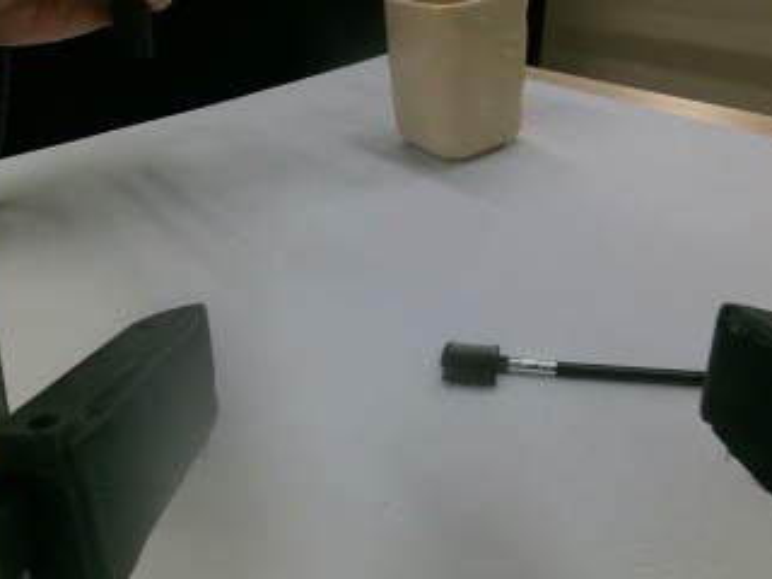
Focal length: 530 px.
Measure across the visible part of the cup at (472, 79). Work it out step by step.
Actual span ≈ 9.9 cm
Edges: (392, 79), (524, 79)
Span in the image = 524 − 392 = 132 px
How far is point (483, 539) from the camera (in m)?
0.17
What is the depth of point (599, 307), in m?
0.26
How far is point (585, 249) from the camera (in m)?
0.29
